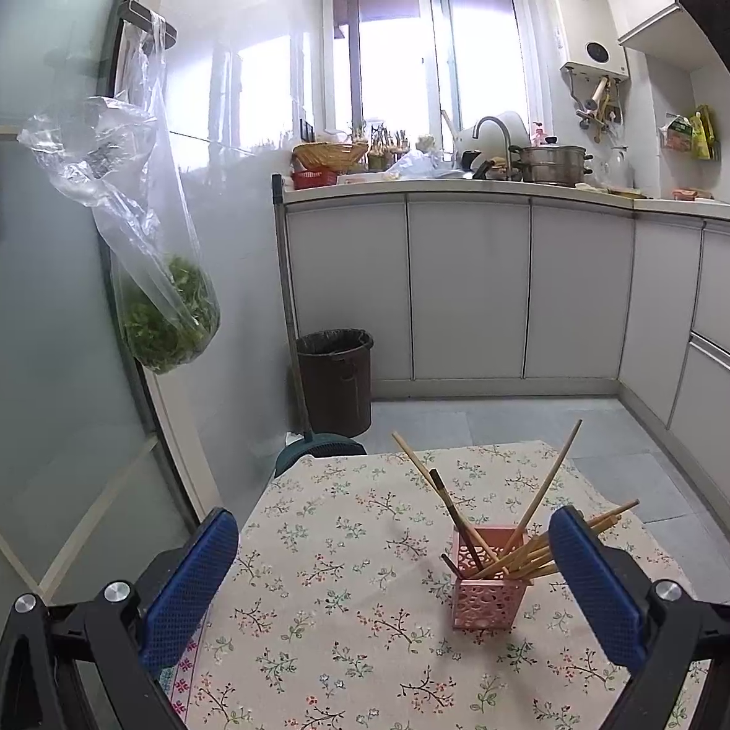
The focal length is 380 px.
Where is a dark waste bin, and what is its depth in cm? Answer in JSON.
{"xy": [335, 359], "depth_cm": 106.9}
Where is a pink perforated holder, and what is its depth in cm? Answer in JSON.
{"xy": [490, 602], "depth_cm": 33.2}
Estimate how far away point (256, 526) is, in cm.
52.0
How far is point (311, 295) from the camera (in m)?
1.256
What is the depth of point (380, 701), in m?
0.291
